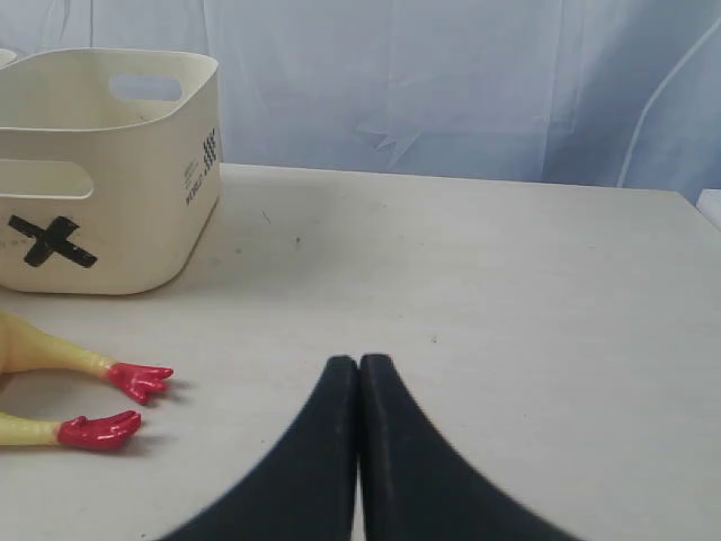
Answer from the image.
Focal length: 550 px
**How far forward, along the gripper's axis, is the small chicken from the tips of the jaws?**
about 8.7in

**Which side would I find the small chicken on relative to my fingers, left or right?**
left

